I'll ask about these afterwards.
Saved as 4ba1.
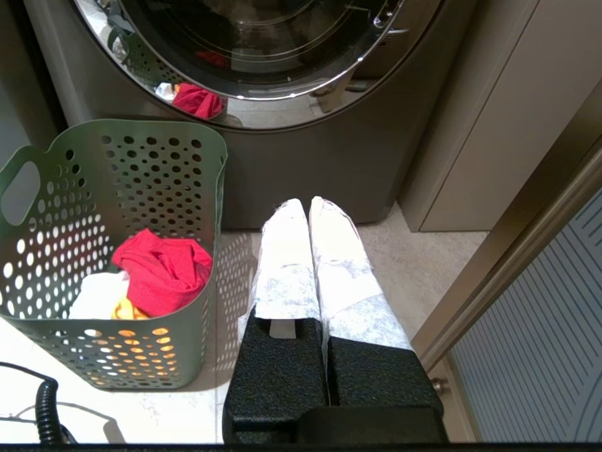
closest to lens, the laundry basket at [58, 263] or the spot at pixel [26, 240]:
The spot at pixel [26, 240].
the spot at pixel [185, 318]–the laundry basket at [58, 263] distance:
28.8 cm.
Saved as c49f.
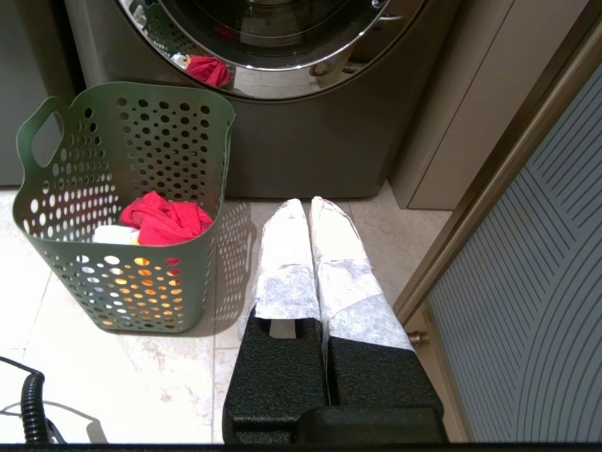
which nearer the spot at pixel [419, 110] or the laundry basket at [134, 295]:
The laundry basket at [134, 295].
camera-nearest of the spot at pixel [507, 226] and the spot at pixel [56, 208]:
The spot at pixel [507, 226].
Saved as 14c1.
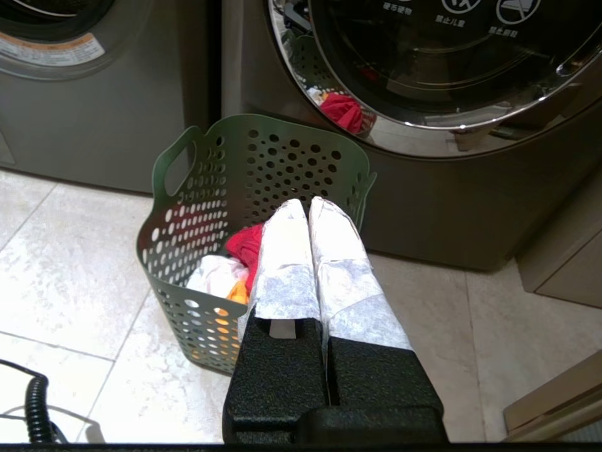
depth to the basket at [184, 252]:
68.5 cm.
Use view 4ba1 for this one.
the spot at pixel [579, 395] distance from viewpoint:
42.9 cm.
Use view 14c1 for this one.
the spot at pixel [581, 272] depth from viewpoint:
87.0 cm.
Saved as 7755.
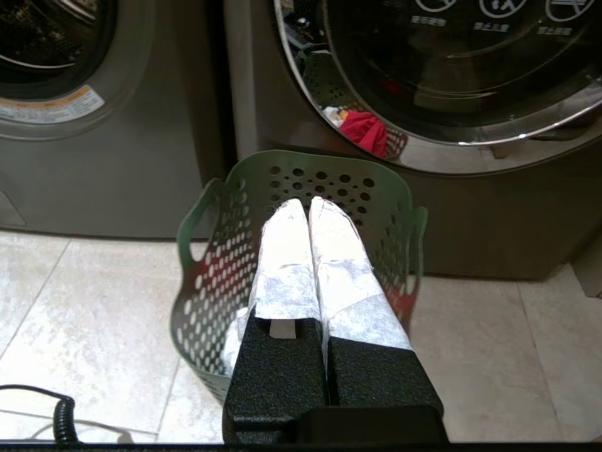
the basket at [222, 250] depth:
61.7 cm.
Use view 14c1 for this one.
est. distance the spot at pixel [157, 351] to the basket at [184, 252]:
19.7 cm.
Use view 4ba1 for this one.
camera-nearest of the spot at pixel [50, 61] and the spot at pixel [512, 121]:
The spot at pixel [50, 61].
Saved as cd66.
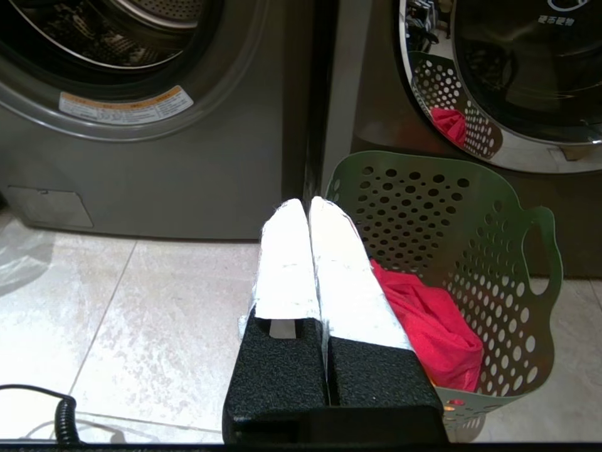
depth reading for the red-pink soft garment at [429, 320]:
60.2 cm.
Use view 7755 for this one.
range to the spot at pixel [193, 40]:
58.7 cm.
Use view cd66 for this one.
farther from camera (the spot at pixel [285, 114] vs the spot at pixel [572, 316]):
The spot at pixel [572, 316].
